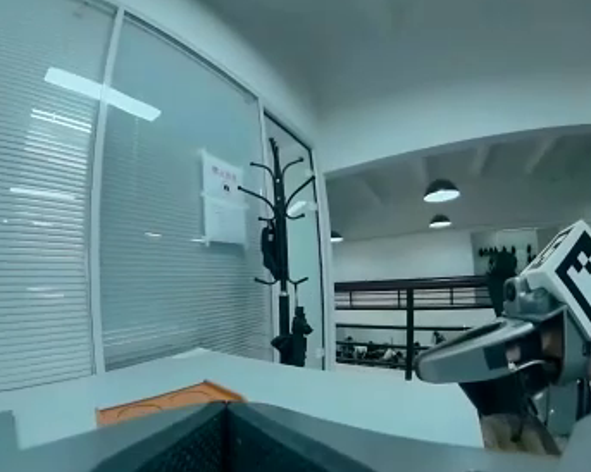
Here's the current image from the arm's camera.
So how far away from us is the surface at [407, 329] in this picture? Use m. Digits only.
Answer: 2.32
Which is farther out, the surface at [338, 112] or the surface at [371, 260]?
Answer: surface at [371, 260]
How much farther away does the surface at [340, 233] sit than the surface at [412, 152]? Use m. Digits only.
Answer: 2.44
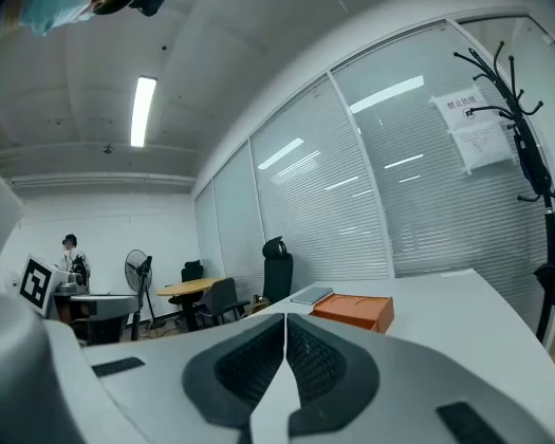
So how far away from us is the surface at [398, 201] in this picture? Use m. Digits only.
Answer: 0.80
Which is farther out, the surface at [140, 244] or the surface at [372, 283]?
Answer: surface at [140, 244]
How much farther away does the surface at [204, 143] sit than the surface at [254, 184]? Use m. Digits only.
Answer: 1.25
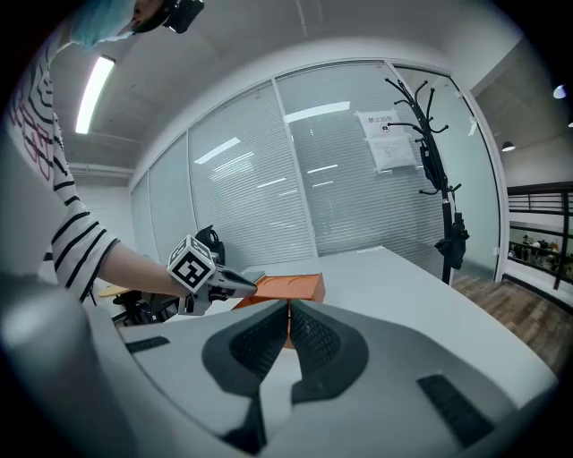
So how far away from us is the surface at [226, 151] in this picture? Use m. Digits only.
Answer: 1.06
Which is farther out, the surface at [225, 112] or the surface at [323, 284]?
Answer: surface at [225, 112]
How much farther away does the surface at [176, 132] sit than the surface at [219, 119]? Use m. Digits only.
Answer: 0.19
